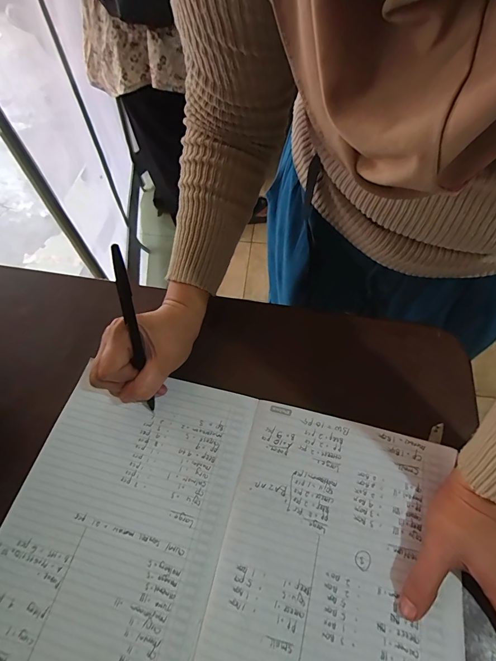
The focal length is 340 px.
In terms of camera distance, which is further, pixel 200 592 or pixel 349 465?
pixel 349 465

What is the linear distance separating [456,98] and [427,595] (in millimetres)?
295

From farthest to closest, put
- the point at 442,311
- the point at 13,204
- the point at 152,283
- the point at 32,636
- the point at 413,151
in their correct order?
the point at 13,204
the point at 152,283
the point at 442,311
the point at 32,636
the point at 413,151

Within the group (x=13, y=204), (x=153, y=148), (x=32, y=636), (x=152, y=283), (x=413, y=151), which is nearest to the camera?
(x=413, y=151)

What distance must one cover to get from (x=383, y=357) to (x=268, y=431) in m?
0.151

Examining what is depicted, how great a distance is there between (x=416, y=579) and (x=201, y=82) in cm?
40.7

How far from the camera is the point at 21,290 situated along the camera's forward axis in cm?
40.4

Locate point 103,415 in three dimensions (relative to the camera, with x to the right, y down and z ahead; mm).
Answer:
(-136, 80, 322)

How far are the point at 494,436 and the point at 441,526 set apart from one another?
78mm

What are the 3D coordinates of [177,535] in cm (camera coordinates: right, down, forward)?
(-5.6, 16.2, 27.1)

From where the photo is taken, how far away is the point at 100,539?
0.892ft

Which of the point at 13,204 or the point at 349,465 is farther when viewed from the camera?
the point at 13,204

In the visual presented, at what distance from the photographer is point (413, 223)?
279 mm

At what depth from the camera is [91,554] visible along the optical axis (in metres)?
0.267

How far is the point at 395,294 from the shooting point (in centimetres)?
46.4

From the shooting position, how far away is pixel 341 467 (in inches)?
11.46

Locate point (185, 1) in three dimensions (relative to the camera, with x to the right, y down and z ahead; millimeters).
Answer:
(-40, -209, 218)

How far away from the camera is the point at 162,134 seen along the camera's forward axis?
109.9 cm

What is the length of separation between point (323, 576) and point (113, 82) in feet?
3.520

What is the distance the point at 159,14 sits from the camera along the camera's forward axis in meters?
0.763

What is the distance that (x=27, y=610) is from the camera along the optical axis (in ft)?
0.821

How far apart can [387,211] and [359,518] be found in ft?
0.825

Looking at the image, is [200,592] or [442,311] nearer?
[200,592]
